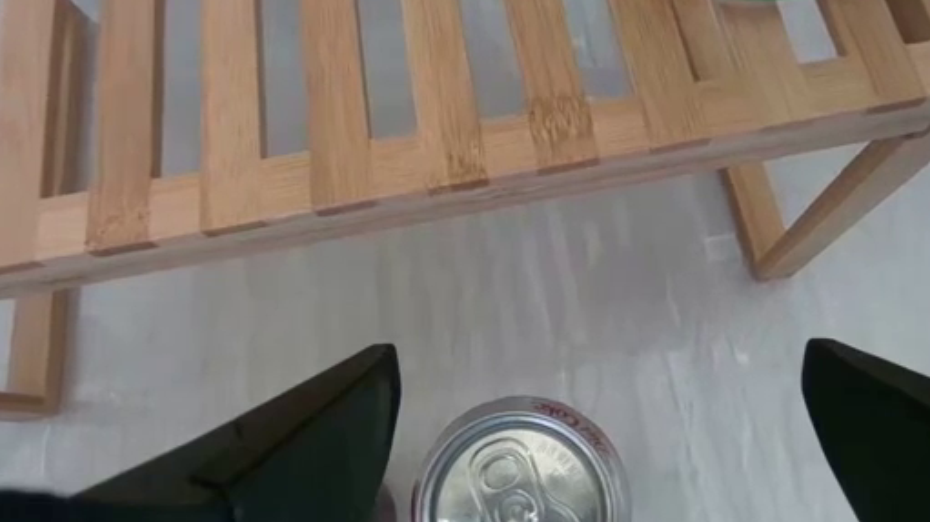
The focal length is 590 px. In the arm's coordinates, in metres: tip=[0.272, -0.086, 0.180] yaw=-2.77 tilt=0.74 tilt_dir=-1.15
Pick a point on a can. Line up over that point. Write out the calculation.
Can: at (523, 495)
Spot straight below the gripper: (592, 423)
Offset right in the image ~ -0.019 m
Offset up in the image ~ -0.019 m
Image right, in the arm's axes = (cos(yaw), sin(yaw)) = (cos(-2.77), sin(-2.77)) = (-0.932, -0.363)
Image up, in the arm's axes = (-sin(yaw), cos(yaw)) = (0.363, -0.932)
Move = offset right * image right + offset up * image up = -0.019 * (-0.932, -0.363) + (-0.019) * (0.363, -0.932) = (0.011, 0.025) m
New position = tip + move = (0.272, -0.086) + (0.011, 0.025) = (0.283, -0.061) m
Distance to move = sqrt(0.011**2 + 0.025**2) = 0.027 m
Lined up before the move (within 0.02 m)? 0.027 >= 0.02, so no
